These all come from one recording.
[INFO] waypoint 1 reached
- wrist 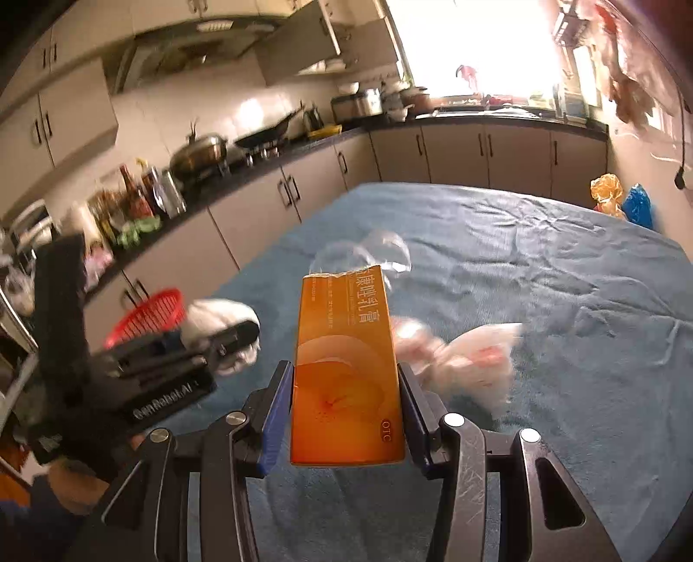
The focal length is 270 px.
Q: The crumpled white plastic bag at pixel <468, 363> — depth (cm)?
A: 13.8 centimetres
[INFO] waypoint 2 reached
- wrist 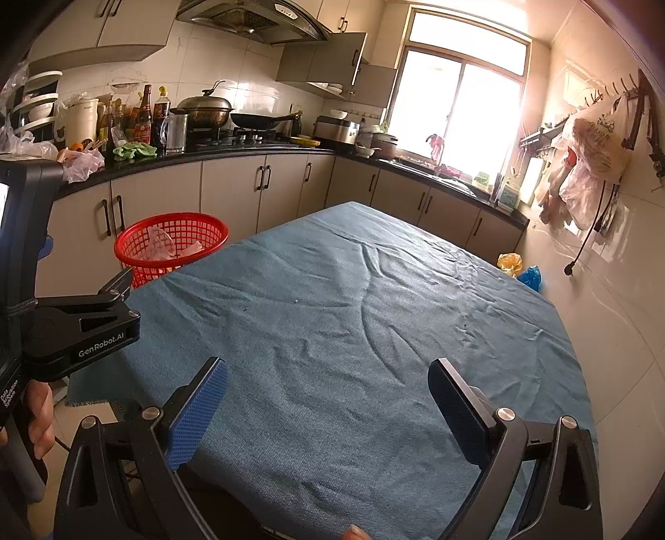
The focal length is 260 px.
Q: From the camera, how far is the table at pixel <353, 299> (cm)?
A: 33.9 centimetres
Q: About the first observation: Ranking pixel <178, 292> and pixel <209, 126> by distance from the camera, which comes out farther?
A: Pixel <209, 126>
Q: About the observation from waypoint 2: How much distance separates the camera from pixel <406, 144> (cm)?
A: 194.7 centimetres
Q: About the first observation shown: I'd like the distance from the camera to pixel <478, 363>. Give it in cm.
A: 13.5 centimetres
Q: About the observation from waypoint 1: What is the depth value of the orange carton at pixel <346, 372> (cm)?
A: 11.2 centimetres
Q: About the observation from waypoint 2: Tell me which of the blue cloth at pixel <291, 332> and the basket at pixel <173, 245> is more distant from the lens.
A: The basket
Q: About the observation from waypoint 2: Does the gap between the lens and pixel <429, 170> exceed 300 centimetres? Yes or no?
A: No
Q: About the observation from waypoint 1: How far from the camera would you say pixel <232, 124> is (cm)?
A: 127.0 centimetres
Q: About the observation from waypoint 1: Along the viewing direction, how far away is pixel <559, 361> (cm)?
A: 14.6 centimetres
